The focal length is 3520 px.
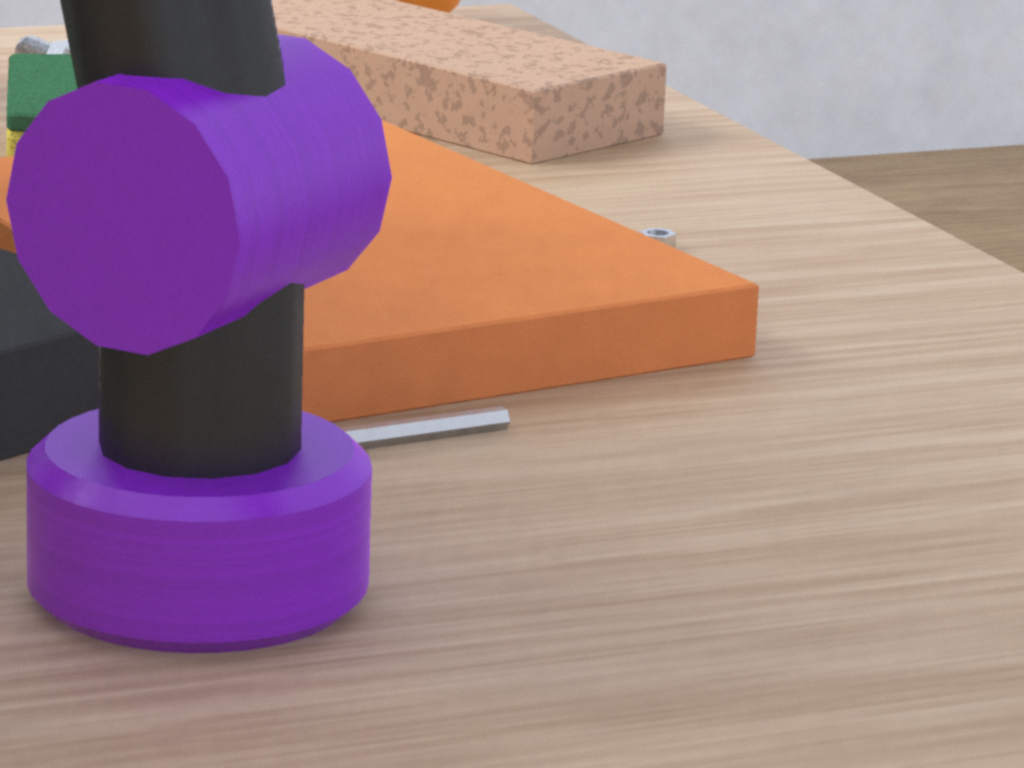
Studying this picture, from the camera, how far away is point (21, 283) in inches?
35.52

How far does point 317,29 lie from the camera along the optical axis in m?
1.22

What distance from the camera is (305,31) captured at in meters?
1.22

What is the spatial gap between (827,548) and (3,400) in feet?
0.66

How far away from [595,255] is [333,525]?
0.24 metres

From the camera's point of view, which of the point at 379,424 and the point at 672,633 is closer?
the point at 672,633

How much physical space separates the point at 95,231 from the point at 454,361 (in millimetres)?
197

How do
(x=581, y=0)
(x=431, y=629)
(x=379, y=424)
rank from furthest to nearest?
1. (x=581, y=0)
2. (x=379, y=424)
3. (x=431, y=629)

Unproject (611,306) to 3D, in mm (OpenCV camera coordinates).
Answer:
(26, -20, 929)

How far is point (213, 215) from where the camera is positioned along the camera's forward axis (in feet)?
2.33

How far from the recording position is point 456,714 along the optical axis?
28.26 inches

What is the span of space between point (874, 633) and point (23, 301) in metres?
0.25

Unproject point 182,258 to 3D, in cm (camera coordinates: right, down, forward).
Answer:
(-6.7, -2.6, 71.6)

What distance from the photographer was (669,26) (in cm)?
462.4

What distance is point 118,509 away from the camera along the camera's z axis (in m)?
0.73

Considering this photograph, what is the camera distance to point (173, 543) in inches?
28.82

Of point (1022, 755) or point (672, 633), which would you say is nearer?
point (1022, 755)
